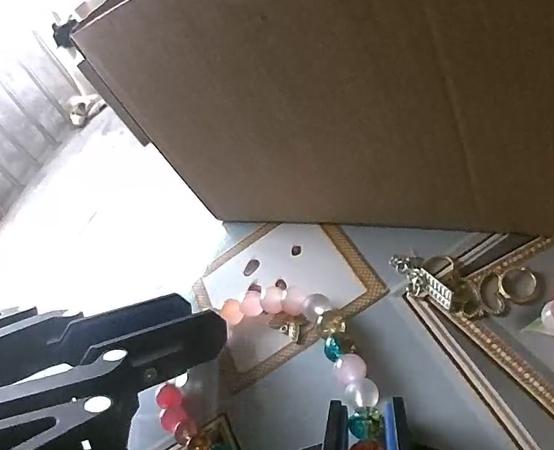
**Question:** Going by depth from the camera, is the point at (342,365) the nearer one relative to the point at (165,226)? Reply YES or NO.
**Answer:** YES.

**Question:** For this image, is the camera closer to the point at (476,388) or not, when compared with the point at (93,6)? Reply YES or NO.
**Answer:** YES.

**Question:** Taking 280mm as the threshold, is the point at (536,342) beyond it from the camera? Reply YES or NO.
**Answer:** NO.

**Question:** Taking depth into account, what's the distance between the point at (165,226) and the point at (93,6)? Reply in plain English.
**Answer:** It comes to 1566mm.

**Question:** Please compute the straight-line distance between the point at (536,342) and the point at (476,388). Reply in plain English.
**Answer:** ~23mm

